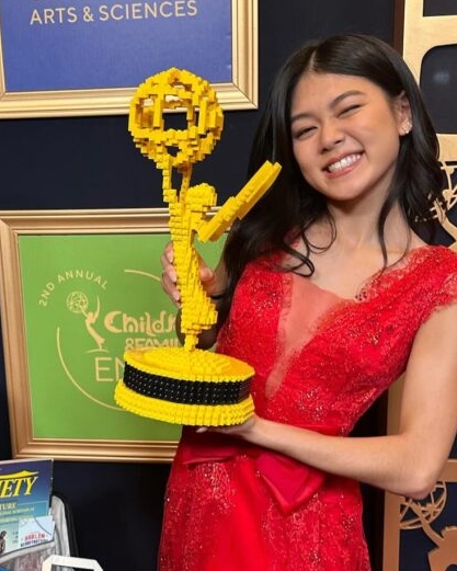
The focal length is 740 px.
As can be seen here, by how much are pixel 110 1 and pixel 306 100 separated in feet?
2.30

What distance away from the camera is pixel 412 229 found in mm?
1270

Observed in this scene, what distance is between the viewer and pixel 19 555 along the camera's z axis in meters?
1.46

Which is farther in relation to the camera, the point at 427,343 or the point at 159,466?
the point at 159,466

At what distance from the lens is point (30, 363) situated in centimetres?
183

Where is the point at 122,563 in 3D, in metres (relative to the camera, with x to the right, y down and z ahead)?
(-0.29, 0.75, 1.93)

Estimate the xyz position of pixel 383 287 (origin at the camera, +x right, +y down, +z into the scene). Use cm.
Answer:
(24, 1, 118)

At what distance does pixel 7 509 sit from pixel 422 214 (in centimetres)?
101

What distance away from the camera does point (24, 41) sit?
1.69 m

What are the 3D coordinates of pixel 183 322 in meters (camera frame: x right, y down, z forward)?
(-0.07, 0.06, 1.09)

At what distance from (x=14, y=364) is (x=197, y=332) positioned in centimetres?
89

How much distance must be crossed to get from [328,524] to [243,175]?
0.84 m

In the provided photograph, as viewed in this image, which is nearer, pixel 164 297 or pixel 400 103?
pixel 400 103

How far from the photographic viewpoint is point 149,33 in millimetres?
1669

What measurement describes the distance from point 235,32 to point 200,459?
0.95 m

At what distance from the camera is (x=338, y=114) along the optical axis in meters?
1.16

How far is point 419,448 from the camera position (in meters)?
1.09

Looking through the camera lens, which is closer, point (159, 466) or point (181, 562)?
point (181, 562)

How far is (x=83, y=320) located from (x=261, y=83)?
2.25 feet

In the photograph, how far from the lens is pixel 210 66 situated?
1660mm

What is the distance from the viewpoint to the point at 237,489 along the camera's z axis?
114 centimetres
